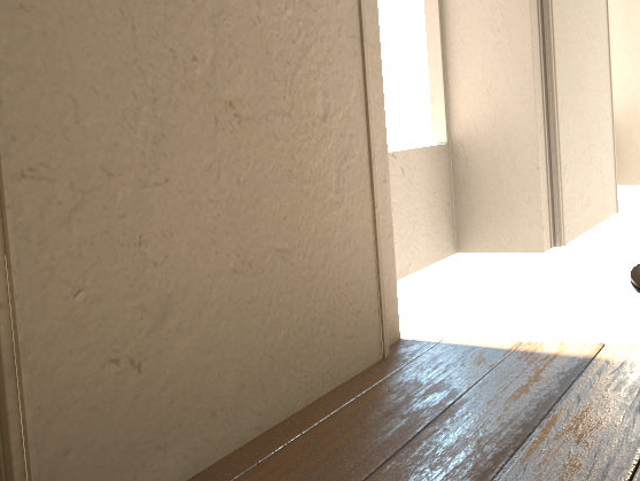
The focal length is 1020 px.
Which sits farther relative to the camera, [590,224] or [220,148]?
[590,224]

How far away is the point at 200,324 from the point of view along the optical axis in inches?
173

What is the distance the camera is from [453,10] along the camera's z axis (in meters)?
10.1

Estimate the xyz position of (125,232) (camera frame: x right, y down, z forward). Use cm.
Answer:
(-75, -3, 393)

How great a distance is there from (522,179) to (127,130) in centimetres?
672

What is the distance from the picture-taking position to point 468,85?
10187 millimetres

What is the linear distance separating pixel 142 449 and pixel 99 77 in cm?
145

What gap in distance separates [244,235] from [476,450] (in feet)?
4.65

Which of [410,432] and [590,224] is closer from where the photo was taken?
[410,432]

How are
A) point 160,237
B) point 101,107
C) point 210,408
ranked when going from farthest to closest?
point 210,408, point 160,237, point 101,107

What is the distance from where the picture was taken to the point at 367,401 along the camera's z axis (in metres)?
5.27

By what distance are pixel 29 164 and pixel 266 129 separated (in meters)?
1.67

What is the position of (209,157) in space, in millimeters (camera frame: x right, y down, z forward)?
(-488, -364, 4471)

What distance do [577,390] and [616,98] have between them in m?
13.0

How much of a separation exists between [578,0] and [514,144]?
2392 millimetres

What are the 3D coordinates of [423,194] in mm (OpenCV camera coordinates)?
(987, -438, 9659)

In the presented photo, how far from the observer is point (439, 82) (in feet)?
33.6

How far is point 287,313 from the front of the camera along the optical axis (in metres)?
5.10

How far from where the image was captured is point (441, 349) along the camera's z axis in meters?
6.29

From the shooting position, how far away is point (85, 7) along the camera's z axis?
12.2 ft

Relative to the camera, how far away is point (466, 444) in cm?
447

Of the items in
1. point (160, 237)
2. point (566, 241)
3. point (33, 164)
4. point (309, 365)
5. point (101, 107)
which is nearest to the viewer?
point (33, 164)

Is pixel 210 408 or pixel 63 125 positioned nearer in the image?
pixel 63 125
